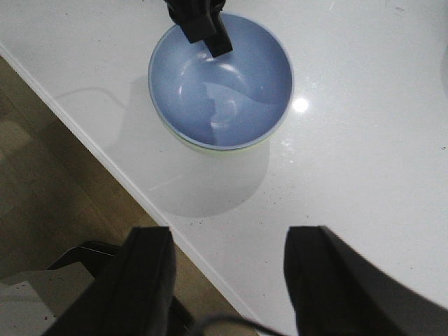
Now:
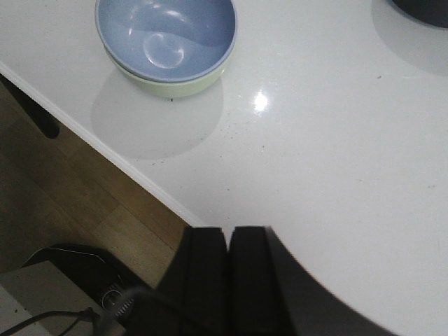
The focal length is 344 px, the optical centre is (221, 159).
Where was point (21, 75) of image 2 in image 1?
[71, 116]
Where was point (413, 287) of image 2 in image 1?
out of view
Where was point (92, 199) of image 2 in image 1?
[125, 200]
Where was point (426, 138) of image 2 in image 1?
out of view
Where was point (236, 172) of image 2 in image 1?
[277, 242]
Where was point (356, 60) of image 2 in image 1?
[418, 126]
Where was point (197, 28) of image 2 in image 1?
[250, 83]
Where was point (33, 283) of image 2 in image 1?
[63, 287]
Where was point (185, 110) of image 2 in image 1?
[229, 168]
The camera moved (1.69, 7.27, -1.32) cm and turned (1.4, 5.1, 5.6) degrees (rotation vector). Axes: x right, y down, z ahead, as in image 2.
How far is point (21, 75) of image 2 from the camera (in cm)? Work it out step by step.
Match in image 1: (71, 116)
Lens distortion: small
Without the rotation = (71, 116) rotated by (-1.4, -5.1, -5.6) degrees = (30, 140)
Shift in y = 140 - 75 = 65 px
Pixels from centre = 140 - 159 = -19 px
Depth = (focal length × move down - pixels from centre × move ahead) / shift = (344 × 7.27 - (-19) × (-1.32)) / 65 = (2500.88 - 25.08) / 65 = 2475.8 / 65 = 38.1 cm
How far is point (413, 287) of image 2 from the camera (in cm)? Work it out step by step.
Match in image 1: out of view, so can't triangulate
Depth ≈ 32.2 cm
